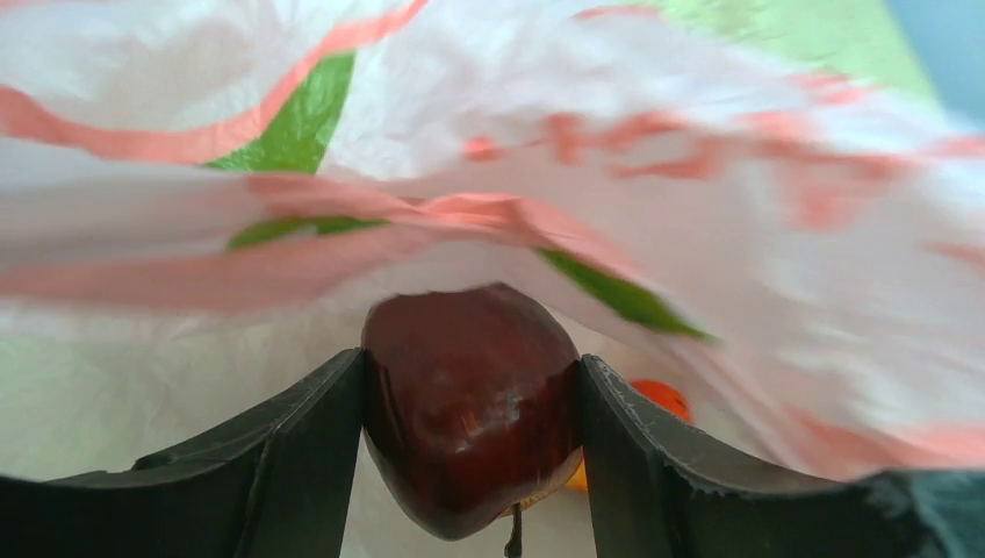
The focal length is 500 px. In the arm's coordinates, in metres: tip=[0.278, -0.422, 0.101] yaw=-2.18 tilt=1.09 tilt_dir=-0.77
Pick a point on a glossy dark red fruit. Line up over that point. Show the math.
Glossy dark red fruit: at (471, 407)
Going straight down, the gripper lands at: (473, 365)
Error right in the image ≈ -0.008 m
Error up in the image ≈ -0.012 m
Image right, in the arm's axes = (cos(yaw), sin(yaw)) = (cos(-2.18), sin(-2.18)) = (-0.572, -0.820)
Image up, in the arm's axes = (-sin(yaw), cos(yaw)) = (0.820, -0.572)
Move = error right * image right + error up * image up = -0.008 * (-0.572, -0.820) + (-0.012) * (0.820, -0.572) = (-0.005, 0.013) m
New position = tip + move = (0.278, -0.422) + (-0.005, 0.013) = (0.273, -0.409) m
Distance to move = sqrt((-0.005)^2 + 0.013^2) = 0.014 m
Already lined up (within 0.02 m)? 0.014 < 0.02, so yes
